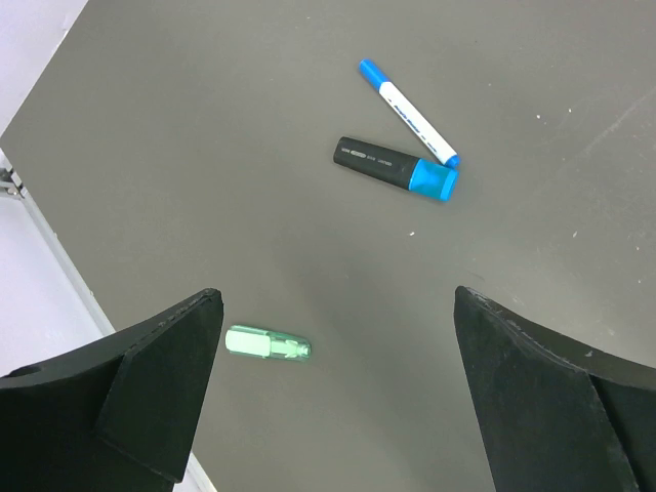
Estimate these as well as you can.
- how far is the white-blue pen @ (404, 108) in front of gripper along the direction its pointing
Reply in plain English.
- Something like 22 cm.
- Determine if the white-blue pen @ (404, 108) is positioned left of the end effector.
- no
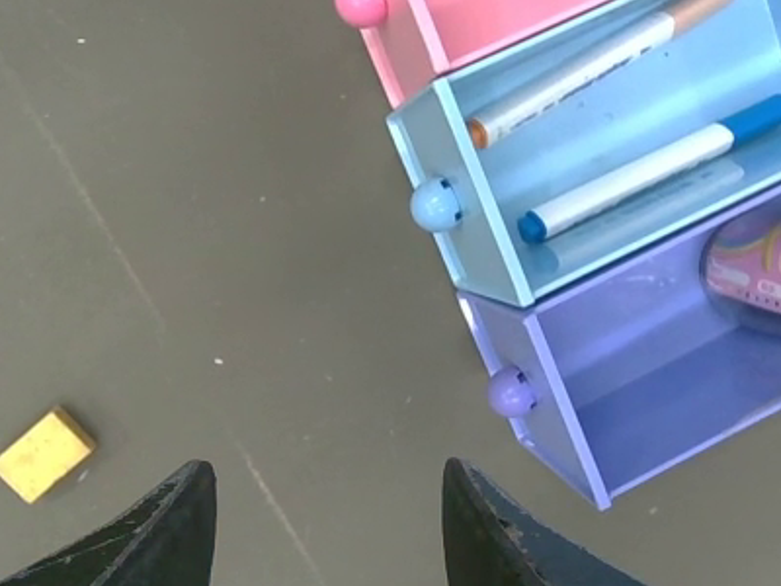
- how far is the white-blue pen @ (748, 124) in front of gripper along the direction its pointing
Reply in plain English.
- Something like 19 cm.
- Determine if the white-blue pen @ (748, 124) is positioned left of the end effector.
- no
